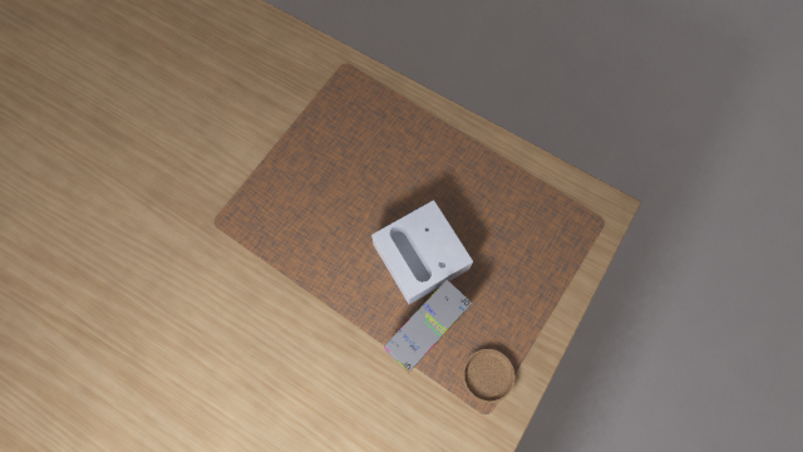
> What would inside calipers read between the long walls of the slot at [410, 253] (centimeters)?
2.6
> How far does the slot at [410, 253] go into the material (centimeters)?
3.5
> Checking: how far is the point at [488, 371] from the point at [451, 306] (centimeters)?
12.5
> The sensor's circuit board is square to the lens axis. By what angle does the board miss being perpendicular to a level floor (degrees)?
73
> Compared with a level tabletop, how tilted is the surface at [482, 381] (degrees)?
0
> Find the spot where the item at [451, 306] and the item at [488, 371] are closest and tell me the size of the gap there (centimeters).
4.9
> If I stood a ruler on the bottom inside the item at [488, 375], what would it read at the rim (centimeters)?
1.2
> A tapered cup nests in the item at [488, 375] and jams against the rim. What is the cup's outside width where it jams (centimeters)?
7.1
